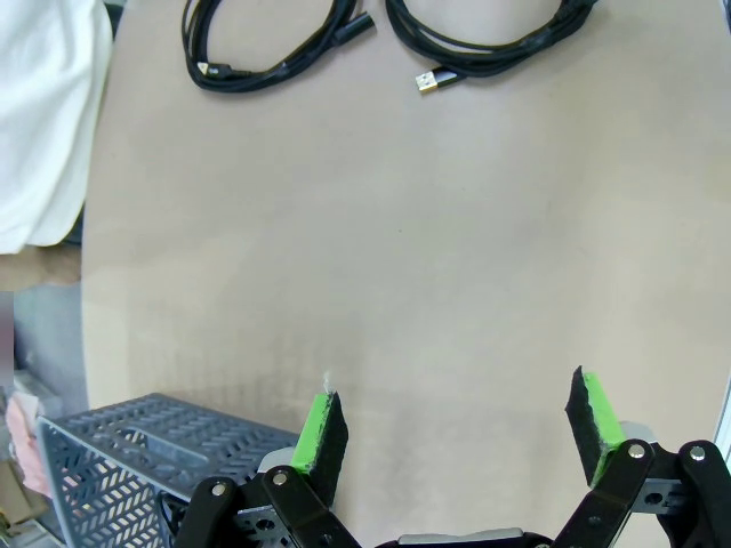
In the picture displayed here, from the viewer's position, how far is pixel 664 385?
0.224 m

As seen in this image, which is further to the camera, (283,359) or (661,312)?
(283,359)

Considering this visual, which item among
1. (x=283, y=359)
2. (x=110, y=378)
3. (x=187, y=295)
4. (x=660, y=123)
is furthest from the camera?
(x=110, y=378)

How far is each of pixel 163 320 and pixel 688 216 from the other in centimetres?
42.2

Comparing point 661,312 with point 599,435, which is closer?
point 599,435

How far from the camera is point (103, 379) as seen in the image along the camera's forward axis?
377 millimetres

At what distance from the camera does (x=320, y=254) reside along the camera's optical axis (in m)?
0.291

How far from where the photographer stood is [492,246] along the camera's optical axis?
25.6cm

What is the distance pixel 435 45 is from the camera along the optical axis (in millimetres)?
244

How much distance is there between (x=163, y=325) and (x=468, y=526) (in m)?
0.306

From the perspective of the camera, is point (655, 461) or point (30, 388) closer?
point (655, 461)

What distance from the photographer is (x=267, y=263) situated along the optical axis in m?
0.304

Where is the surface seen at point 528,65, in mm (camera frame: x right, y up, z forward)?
(109, 146, 240)

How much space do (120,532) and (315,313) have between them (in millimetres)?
310

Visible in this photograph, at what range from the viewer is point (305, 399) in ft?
0.990

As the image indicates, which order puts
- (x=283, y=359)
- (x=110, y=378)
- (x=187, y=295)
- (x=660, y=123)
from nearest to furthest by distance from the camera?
(x=660, y=123) < (x=283, y=359) < (x=187, y=295) < (x=110, y=378)

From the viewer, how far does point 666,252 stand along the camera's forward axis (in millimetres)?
221

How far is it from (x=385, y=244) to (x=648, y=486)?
22.1cm

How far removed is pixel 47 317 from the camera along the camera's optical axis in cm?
177.7

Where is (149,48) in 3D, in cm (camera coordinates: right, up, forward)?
(-22.4, 23.9, 33.7)

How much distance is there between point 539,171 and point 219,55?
27.9 centimetres

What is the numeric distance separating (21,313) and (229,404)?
253.0 cm

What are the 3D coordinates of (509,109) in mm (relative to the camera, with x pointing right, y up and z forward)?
(94, 113, 246)
